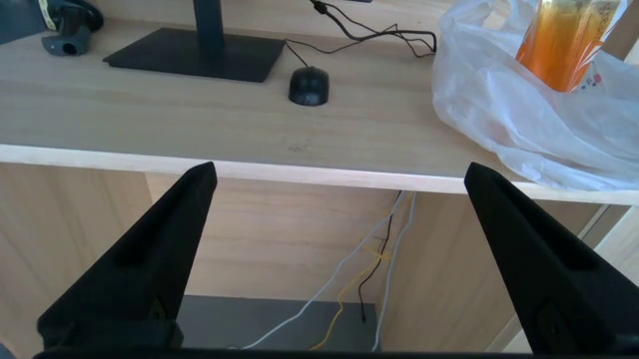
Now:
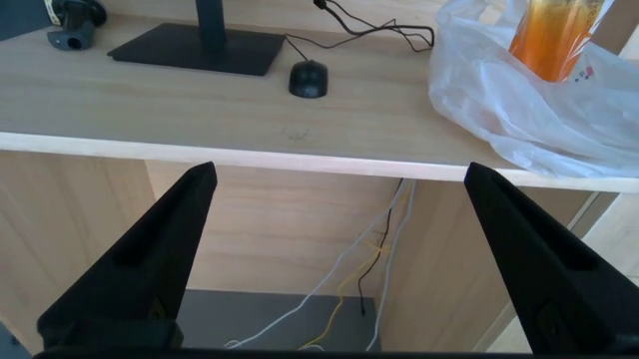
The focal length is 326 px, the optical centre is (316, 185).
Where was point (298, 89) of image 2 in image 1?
[298, 96]
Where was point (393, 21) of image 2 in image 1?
[395, 26]
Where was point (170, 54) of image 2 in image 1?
[167, 60]
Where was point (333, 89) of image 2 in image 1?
[335, 96]
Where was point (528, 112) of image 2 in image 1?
[537, 122]
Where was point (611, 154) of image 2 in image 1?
[624, 167]
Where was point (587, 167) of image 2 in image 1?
[599, 180]
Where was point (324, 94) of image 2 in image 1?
[325, 101]
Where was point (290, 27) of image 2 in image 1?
[290, 32]
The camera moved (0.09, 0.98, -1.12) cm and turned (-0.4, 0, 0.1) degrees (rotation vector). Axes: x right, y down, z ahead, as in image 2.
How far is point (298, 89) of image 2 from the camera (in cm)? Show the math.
Match in image 1: (298, 96)
Lens distortion: small
Without the rotation = (298, 96) rotated by (0.4, 0, -0.1) degrees = (298, 94)
Disparity in y = 94 - 89 = 5 px, too small to triangulate
Estimated depth: about 41.5 cm
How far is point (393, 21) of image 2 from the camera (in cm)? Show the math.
Match in image 1: (395, 26)
Lens distortion: small
Without the rotation = (395, 26) rotated by (0.4, 0, -0.1) degrees = (395, 23)
Disparity in x = 395 - 393 = 2 px, too small to triangulate
Estimated depth: about 71.6 cm
